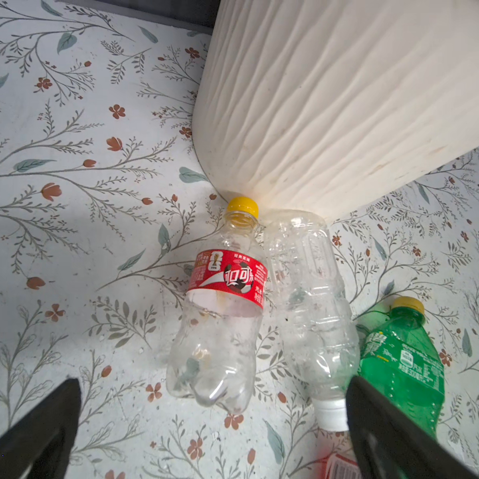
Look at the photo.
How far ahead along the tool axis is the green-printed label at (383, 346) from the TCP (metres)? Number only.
0.124
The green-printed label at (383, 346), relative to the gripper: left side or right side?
right
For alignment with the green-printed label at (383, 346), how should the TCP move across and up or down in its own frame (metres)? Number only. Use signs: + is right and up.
0.166, -0.114
